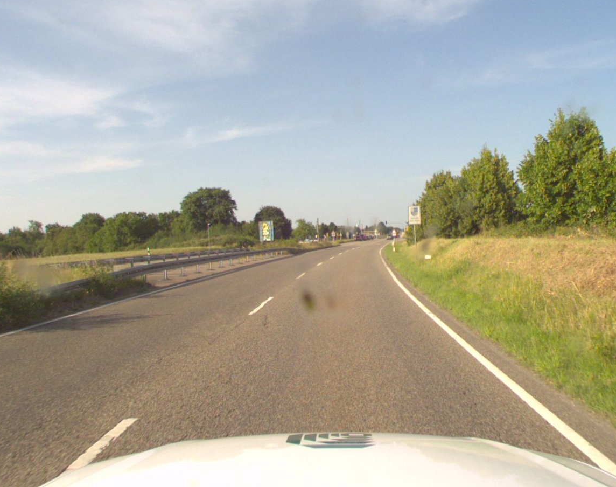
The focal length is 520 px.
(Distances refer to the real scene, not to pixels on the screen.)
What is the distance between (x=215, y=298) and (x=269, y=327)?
4530 millimetres

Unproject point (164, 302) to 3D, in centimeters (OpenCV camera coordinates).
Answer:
(-341, 138, 1261)

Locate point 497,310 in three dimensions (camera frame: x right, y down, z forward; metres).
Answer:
(3.25, 1.12, 8.86)

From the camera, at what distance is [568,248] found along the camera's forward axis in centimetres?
1076

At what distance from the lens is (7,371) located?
6.18 m

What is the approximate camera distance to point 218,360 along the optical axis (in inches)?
261

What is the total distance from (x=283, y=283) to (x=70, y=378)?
11899mm

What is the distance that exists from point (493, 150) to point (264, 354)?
100ft

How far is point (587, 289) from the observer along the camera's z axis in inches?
333

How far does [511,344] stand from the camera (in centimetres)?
663

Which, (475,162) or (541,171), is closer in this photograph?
(541,171)

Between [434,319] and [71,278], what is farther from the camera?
[71,278]

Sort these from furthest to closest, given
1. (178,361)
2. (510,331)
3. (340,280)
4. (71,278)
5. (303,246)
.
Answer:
(303,246) → (340,280) → (71,278) → (510,331) → (178,361)

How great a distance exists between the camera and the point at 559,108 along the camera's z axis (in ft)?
62.2

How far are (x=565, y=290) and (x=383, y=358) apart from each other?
12.8ft

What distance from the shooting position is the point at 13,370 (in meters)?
6.28

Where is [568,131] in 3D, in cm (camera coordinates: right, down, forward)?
(944, -401, 1850)

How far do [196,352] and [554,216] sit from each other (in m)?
14.5

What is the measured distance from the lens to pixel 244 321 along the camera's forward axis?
9.59m

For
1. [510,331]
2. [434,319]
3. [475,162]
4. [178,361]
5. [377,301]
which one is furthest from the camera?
[475,162]

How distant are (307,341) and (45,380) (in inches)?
136

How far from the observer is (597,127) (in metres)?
18.5
